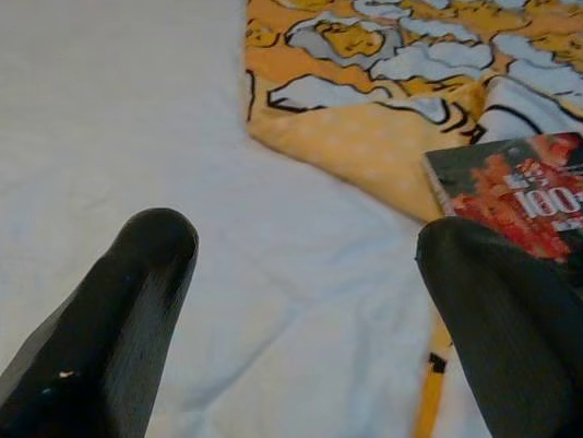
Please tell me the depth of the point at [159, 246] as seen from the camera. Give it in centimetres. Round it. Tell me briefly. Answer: Roughly 8 cm from the viewpoint.
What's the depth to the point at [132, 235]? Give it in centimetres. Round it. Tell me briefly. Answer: Depth: 9 cm.
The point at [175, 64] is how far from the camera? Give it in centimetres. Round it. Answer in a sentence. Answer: That's 54 cm.
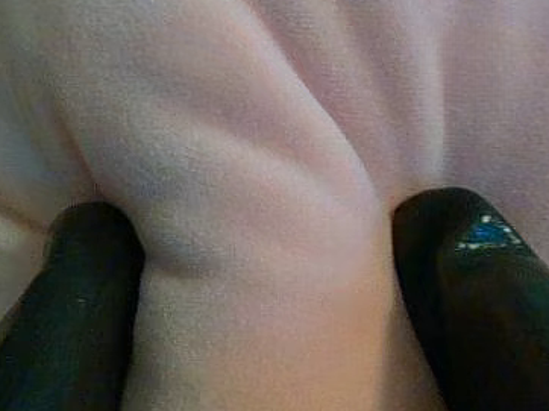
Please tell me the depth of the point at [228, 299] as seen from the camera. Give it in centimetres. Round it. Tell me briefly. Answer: Roughly 8 cm from the viewpoint.
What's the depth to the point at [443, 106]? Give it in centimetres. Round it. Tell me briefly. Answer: Depth: 9 cm.
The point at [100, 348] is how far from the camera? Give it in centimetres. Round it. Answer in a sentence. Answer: That's 7 cm.
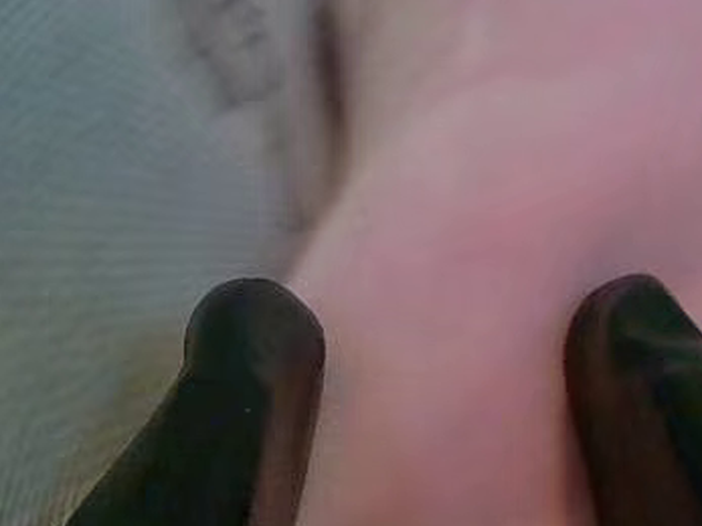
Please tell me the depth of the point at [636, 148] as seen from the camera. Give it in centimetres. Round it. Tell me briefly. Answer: Roughly 11 cm from the viewpoint.
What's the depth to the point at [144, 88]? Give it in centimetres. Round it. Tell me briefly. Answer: Depth: 12 cm.
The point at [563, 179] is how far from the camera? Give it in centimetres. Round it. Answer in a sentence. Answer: That's 11 cm.
